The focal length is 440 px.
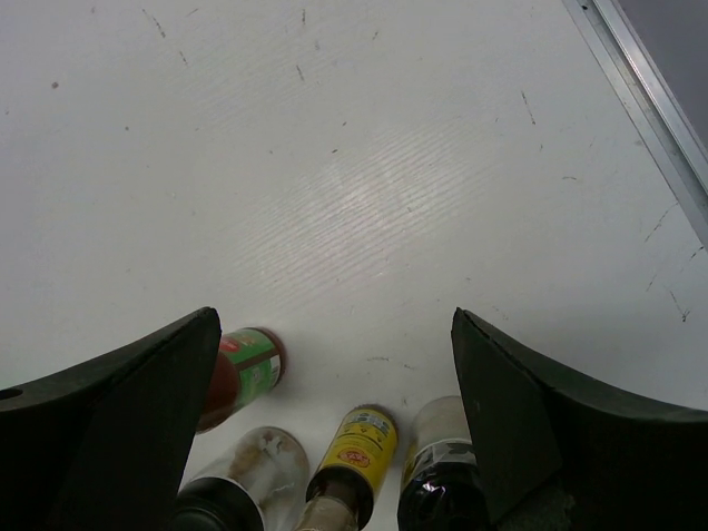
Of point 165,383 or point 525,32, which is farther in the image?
point 525,32

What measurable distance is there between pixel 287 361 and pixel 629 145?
290 mm

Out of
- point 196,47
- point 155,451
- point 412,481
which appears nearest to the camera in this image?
point 155,451

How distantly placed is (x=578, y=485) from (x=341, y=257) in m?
0.27

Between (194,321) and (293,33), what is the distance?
0.29 m

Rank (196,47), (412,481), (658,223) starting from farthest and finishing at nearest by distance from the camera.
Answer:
(196,47) → (658,223) → (412,481)

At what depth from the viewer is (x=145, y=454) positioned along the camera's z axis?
9.6 centimetres

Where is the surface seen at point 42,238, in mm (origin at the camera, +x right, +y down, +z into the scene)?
(-280, -24, 387)

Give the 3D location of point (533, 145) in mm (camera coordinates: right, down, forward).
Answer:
(127, -85, 308)

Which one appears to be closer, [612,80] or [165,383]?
[165,383]

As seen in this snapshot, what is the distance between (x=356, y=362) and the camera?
33.0 centimetres

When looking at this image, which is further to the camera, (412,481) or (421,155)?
(421,155)

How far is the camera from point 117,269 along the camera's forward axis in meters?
0.37

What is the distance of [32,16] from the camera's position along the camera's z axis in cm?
39.2

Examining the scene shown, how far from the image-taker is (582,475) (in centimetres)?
6.5

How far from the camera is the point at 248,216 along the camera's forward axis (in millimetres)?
349

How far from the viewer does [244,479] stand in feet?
0.87

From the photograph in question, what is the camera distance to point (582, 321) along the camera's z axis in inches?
11.79

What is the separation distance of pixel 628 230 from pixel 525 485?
26.7cm

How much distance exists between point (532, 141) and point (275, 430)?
0.949ft

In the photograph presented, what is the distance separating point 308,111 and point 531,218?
18.6 centimetres

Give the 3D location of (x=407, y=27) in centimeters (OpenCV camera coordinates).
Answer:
(4.0, -17.9, 32.7)

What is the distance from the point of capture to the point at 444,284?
31.8 cm
